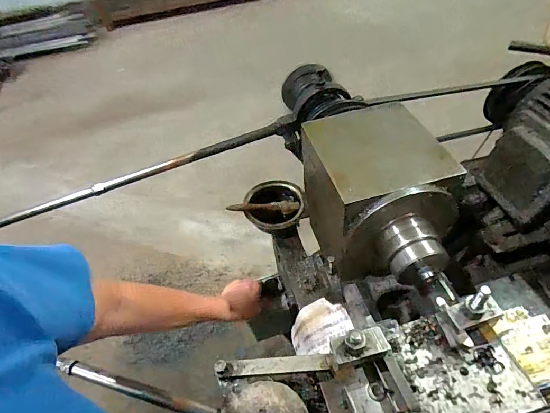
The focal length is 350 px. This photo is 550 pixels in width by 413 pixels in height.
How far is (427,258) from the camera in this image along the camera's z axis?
404 millimetres

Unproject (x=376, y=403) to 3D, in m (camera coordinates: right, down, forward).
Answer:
(0.101, 0.196, 0.353)

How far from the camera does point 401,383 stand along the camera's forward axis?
341 mm

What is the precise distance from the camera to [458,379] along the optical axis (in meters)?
0.360

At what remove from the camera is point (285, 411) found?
380 mm

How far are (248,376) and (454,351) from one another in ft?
0.743

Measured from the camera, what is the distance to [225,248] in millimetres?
1688

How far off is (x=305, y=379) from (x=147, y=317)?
0.224 m

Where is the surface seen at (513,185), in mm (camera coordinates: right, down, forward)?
(363, -32, 539)

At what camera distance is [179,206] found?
1.845 m

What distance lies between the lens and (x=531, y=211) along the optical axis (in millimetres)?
537

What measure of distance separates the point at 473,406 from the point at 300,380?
18.0 cm

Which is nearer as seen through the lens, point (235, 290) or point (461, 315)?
point (461, 315)

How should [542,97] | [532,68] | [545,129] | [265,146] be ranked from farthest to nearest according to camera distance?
[265,146]
[532,68]
[542,97]
[545,129]

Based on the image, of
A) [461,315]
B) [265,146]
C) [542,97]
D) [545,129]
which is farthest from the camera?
[265,146]

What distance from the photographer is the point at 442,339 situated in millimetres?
385

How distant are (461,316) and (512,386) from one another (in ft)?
0.259

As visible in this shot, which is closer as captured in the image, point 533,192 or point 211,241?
point 533,192

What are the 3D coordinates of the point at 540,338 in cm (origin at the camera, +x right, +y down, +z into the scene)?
(31.1, 15.4, 41.5)

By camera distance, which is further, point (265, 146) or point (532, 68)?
point (265, 146)

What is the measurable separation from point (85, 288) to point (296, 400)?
0.250m

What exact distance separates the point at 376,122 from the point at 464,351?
318 mm

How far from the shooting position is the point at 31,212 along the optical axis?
24.13 inches
